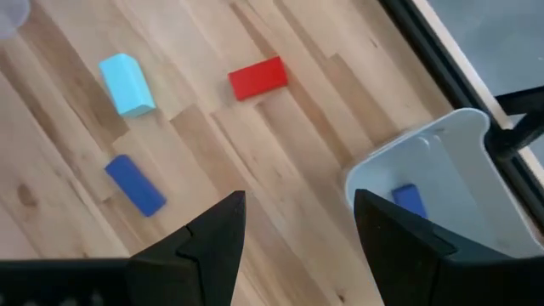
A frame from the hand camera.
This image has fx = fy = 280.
**Any idea how far the purple block near (136,184) is from the red block near (257,76)? [metres] Answer in JSON.**
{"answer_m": 0.185}

**Is distance camera to the red block near (257,76) smaller than 0.14 m? Answer in JSON.**
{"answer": false}

**What's the depth of the teal block near (127,83) in this frame? [metres] Answer in JSON.**
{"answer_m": 0.294}

**Range to the spot at pixel (9,59)? [metres] Answer in JSON.**
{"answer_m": 0.328}

**What's the camera's distance to the spot at pixel (352,15)? [metres] Answer in JSON.**
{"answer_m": 0.316}

**What's the length of the vector from the teal block near (127,83) to the spot at pixel (352,15)? [metres] Answer in JSON.**
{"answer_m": 0.262}

**If you measured straight from the spot at pixel (325,71) to the spot at pixel (295,162) with a ruler, what would you get? [metres] Answer in JSON.**
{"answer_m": 0.111}

**What's the range from the camera to the spot at pixel (84,90)? [metres] Answer in JSON.**
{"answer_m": 0.327}

